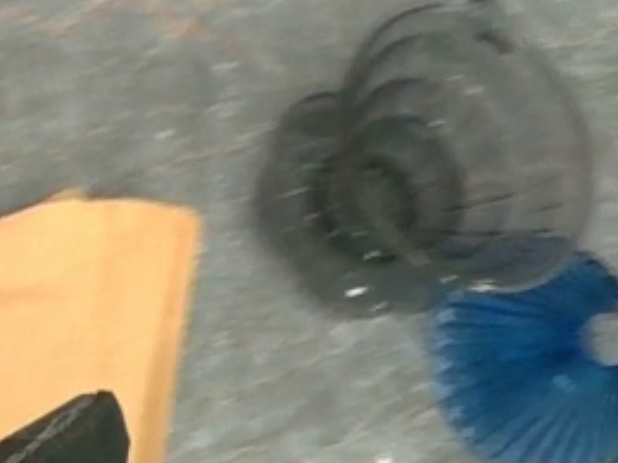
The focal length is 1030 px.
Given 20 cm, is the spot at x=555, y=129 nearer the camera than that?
no
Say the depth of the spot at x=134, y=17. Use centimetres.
~39.8 cm
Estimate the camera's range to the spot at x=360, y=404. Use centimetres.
~39.4 cm
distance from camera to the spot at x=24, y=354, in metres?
~0.340 m
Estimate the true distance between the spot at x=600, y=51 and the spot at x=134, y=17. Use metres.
~0.238 m
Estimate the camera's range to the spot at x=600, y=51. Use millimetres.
~508 mm
